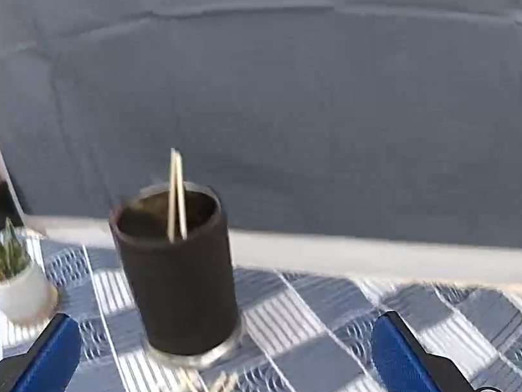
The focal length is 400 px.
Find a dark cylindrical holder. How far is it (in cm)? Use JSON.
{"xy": [181, 280], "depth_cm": 33.7}
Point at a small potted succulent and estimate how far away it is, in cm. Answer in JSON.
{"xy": [24, 294], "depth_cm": 44.0}
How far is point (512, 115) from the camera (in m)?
0.364
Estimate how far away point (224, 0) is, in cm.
40.5
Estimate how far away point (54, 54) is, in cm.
50.7
